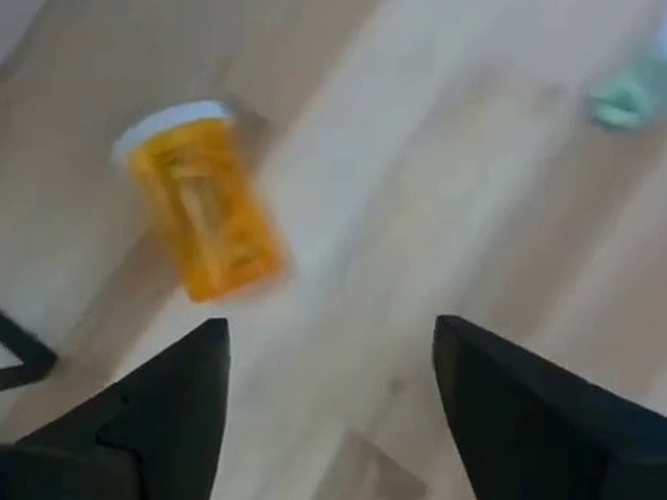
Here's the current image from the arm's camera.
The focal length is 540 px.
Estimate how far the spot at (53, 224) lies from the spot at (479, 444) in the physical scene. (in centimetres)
20.9 cm
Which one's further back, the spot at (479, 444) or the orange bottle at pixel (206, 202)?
the orange bottle at pixel (206, 202)
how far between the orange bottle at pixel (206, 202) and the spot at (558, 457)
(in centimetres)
17.3 cm
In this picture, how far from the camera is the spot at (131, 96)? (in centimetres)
23.3 cm
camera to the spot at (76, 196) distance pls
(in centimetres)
23.0 cm
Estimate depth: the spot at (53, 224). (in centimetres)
22.9 cm
